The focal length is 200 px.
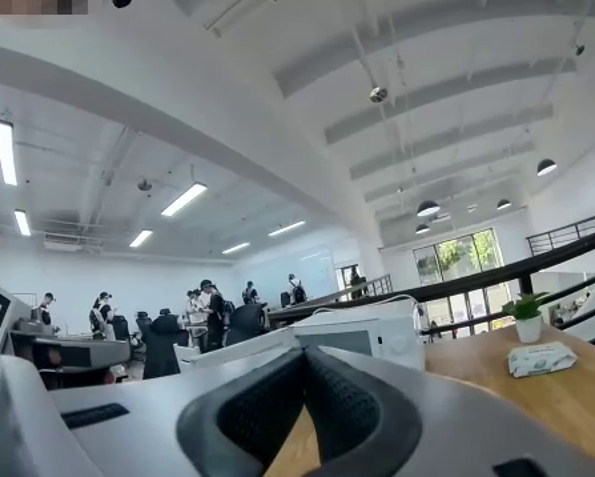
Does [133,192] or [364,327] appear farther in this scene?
[133,192]

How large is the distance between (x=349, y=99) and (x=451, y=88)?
1807mm

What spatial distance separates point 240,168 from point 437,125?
4143 mm

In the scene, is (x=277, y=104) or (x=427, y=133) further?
(x=427, y=133)

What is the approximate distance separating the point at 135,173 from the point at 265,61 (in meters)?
3.03

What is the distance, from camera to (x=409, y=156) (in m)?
4.08

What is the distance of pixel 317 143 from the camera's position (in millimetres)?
3321

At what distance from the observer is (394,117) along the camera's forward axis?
10.192 ft

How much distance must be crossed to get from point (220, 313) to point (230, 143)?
2.52 metres

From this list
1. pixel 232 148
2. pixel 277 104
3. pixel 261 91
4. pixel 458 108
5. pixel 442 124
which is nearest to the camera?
pixel 232 148

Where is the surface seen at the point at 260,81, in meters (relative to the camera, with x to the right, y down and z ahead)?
(-0.443, -1.800, 1.995)

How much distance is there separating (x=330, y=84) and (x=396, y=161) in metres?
2.54

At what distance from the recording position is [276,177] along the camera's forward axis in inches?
73.43

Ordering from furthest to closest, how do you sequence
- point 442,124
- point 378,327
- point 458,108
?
point 442,124 → point 458,108 → point 378,327

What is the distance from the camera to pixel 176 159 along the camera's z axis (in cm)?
320.4

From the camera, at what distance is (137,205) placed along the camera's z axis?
4.10m

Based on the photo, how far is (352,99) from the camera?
2.79m

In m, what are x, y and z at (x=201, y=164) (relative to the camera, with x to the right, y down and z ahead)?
(-1.795, -1.388, 3.502)

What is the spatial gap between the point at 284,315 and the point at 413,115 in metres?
3.99

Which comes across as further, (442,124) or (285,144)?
(442,124)

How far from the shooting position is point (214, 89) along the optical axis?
1341 millimetres

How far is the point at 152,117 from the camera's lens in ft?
3.09

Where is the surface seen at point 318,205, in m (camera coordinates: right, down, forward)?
(0.286, -0.444, 2.696)
